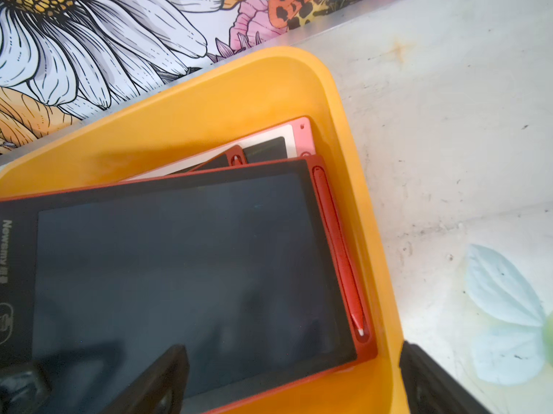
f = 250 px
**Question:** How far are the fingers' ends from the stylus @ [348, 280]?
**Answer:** About 0.091 meters from the stylus @ [348, 280].

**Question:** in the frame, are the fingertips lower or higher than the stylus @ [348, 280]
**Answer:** In the frame, the fingertips appear lower than the stylus @ [348, 280].

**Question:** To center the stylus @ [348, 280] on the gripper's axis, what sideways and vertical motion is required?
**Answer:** You'd move 0.038 meters right and 0.030 meters down.

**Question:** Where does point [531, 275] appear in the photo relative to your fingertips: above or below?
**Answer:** In the photo, point [531, 275] is above the fingertips.

